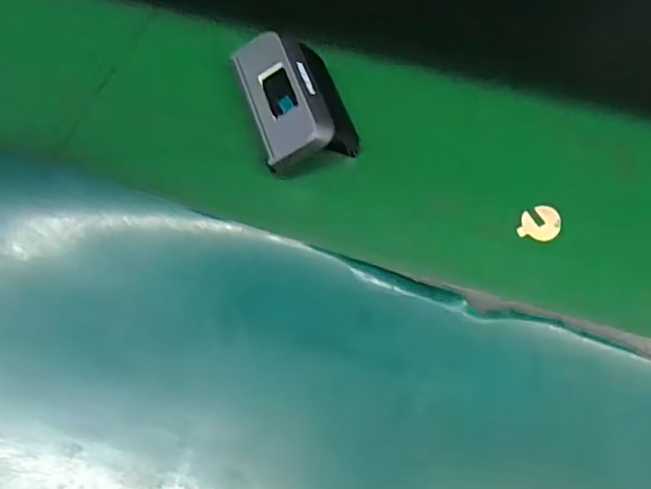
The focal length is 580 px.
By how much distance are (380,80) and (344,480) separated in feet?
0.69

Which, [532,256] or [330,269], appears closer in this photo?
[330,269]

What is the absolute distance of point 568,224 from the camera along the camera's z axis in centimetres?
30.7

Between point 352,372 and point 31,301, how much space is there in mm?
142

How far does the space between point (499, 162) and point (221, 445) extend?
0.20 m

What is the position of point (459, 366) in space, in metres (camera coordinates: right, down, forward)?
(0.054, 0.049, 0.233)

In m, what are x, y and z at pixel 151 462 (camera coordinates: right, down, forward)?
(-0.066, 0.083, 0.222)

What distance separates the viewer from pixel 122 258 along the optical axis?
0.26m

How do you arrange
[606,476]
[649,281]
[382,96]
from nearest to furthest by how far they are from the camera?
1. [606,476]
2. [649,281]
3. [382,96]

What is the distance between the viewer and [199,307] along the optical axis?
0.25 metres

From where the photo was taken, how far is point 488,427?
0.23 m

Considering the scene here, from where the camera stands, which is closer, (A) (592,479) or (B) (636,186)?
(A) (592,479)

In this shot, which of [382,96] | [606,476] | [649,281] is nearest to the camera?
[606,476]

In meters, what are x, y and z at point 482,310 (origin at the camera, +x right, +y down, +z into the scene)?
(0.066, 0.028, 0.244)

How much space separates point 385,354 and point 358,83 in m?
0.16

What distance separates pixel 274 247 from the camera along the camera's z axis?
253 millimetres

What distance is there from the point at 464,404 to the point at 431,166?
0.464 feet

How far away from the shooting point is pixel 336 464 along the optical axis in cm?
22.2

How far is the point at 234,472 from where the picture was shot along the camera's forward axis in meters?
0.22

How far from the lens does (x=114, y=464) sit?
223mm

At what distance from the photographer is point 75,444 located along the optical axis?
225mm

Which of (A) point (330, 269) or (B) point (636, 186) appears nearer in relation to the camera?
(A) point (330, 269)

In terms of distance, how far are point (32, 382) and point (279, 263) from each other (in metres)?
0.11
